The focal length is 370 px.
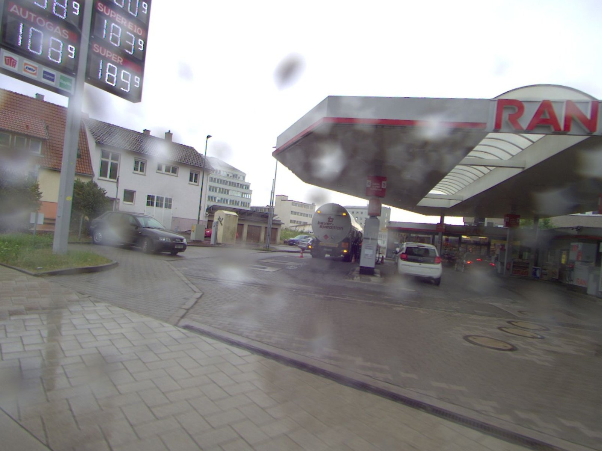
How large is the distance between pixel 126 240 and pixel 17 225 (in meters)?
3.71

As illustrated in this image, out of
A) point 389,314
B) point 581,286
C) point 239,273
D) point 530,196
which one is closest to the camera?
point 389,314

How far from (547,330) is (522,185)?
12.0m

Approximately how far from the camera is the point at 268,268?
13.7 m

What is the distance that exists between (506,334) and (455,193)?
75.4 ft

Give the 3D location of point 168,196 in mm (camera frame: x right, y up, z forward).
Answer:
(-13317, 2818, 37029)

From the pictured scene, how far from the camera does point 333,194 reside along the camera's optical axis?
2233 cm

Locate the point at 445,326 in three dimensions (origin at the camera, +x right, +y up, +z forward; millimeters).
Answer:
(2724, -1846, 7051)

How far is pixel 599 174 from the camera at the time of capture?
563 inches

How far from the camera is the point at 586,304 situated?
12760 millimetres

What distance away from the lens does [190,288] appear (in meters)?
7.77

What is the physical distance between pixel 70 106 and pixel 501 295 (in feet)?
47.1

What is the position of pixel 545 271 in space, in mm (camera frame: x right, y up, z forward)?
(18341, -3305, 28337)

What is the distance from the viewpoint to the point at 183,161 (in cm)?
3800

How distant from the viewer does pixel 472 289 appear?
45.9ft

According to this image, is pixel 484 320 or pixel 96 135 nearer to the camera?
pixel 484 320

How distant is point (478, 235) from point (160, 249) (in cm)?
2944

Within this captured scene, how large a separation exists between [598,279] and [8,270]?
18701 millimetres

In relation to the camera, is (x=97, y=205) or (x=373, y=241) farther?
(x=97, y=205)

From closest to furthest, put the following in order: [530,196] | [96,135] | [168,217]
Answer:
[530,196] < [96,135] < [168,217]

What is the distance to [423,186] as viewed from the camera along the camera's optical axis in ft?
68.6

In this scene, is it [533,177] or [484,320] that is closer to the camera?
[484,320]

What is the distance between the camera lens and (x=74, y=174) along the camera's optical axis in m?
9.12
